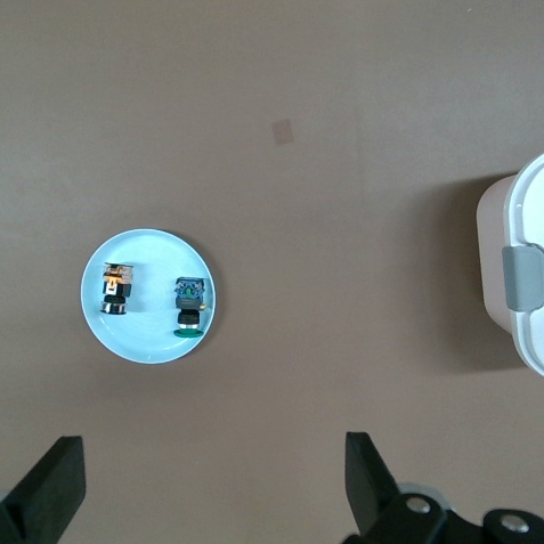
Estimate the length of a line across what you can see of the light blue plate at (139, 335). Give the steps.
Actual span ≈ 18.4 cm
Opposite edges: (148, 229), (148, 363)
Span in the image = 363 − 229 = 134 px
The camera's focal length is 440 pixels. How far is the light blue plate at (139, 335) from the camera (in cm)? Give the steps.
Distance from the camera = focal length × actual span / span in the image = 440 × 18.4 / 134 = 60.4 cm
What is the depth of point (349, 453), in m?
0.142
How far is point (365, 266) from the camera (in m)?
0.583
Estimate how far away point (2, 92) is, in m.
0.587
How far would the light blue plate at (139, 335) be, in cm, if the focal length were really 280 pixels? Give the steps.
Distance from the camera = focal length × actual span / span in the image = 280 × 18.4 / 134 = 38.4 cm
